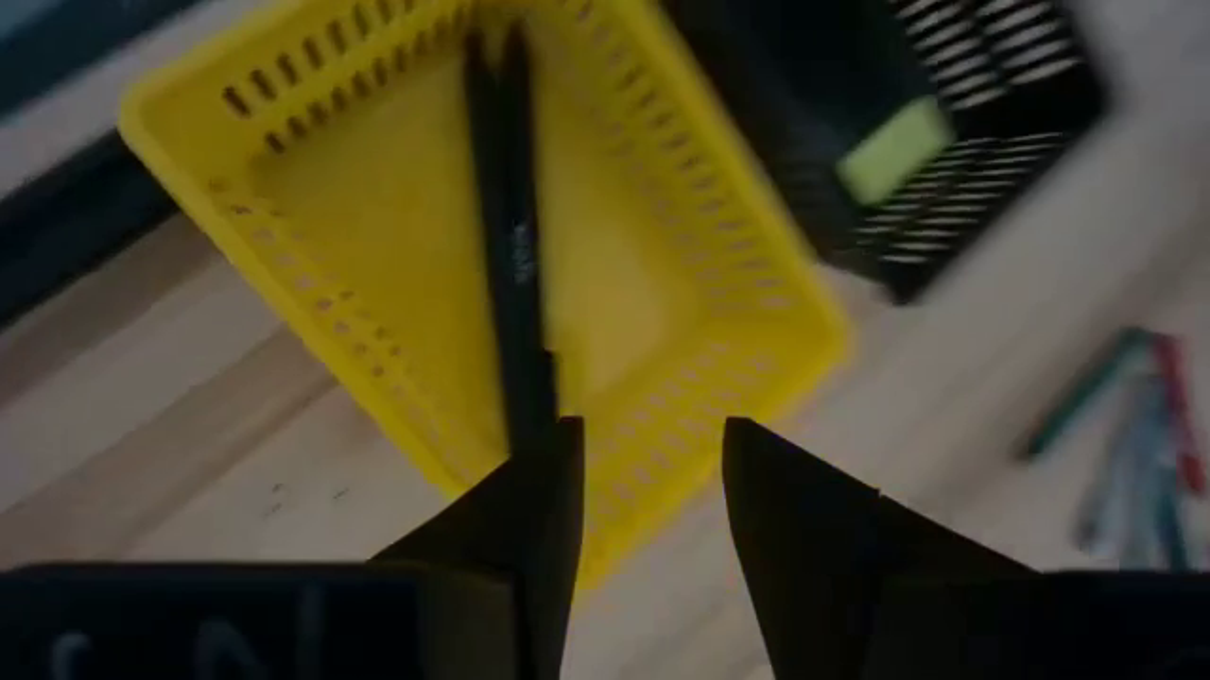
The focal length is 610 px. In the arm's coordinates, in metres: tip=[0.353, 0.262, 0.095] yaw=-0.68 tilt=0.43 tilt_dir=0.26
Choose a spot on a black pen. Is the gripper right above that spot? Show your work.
Black pen: pixel (507, 227)
Where the gripper would land: (564, 401)
Error right in the picture ≈ -0.019 m
Error up in the picture ≈ 0.055 m
Picture right, in the arm's axes = (cos(yaw), sin(yaw)) = (cos(-0.68), sin(-0.68)) = (0.778, -0.629)
Picture up, in the arm's axes = (-sin(yaw), cos(yaw)) = (0.629, 0.778)
Move = error right × picture right + error up × picture up = -0.019 × (0.778, -0.629) + 0.055 × (0.629, 0.778) = (0.020, 0.055) m
New position = tip + move = (0.353, 0.262) + (0.020, 0.055) = (0.373, 0.317) m
Distance to move = √(0.020² + 0.055²) = 0.059 m
Lined up (within 0.02 m)? 0.059 ≥ 0.02, so no
